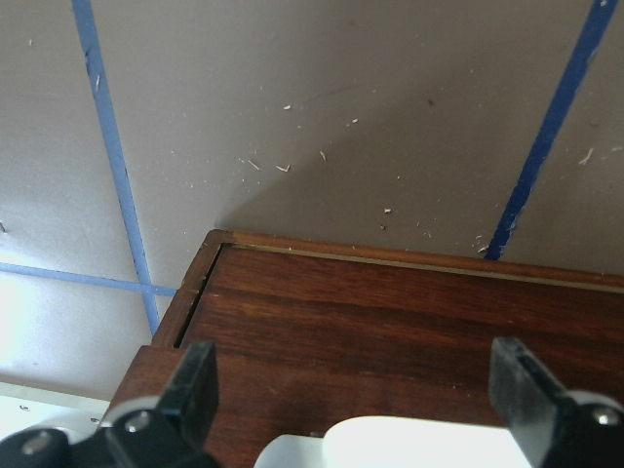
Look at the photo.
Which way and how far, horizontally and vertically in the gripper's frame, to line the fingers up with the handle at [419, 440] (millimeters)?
right by 31 mm, down by 56 mm
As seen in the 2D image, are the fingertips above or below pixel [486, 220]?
below
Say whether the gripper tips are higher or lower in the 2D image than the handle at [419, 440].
higher
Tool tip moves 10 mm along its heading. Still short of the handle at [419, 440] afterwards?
yes
